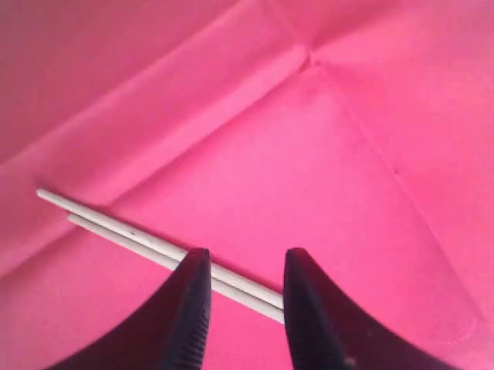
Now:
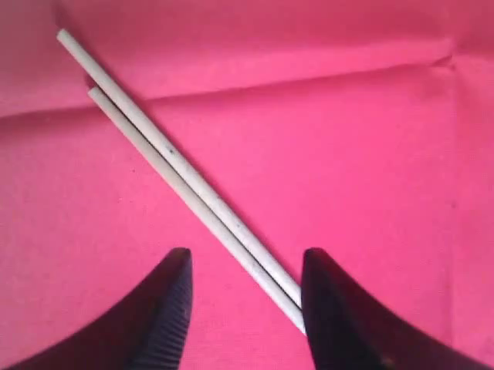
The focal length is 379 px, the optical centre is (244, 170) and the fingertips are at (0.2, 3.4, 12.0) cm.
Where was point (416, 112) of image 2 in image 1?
[308, 115]
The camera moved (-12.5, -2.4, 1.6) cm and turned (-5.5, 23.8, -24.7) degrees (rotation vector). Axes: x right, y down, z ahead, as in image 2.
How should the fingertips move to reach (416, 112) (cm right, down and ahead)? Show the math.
Match in image 1: (308, 115)
Lens distortion: small
With the camera's turn undone = (308, 115) rotated by (5.5, -23.8, 24.7) degrees = (179, 76)
Disparity in x = 179 - 416 = -237 px
Pixels from centre = 179 - 244 = -65 px
Depth = (focal length · move right - pixels from centre · move ahead) / disparity = (379 · (-12.5) - (-65) · 1.6) / (-237) = (-4737.5 - (-104)) / (-237) = -4633.5 / (-237) = 19.6 cm
Right of the camera = (x - centre x) · depth / focal length = (416 - 244) · 19.6 / 379 = 8.9 cm
Down from the camera = (y - centre y) · depth / focal length = (112 - 170) · 19.6 / 379 = -3.0 cm
From the fingertips = (right, down, depth) - fingertips = (8.9, -3.0, 19.6) - (0.2, 3.4, 12.0) = (8.7, -6.4, 7.6) cm
Between the fingers? no
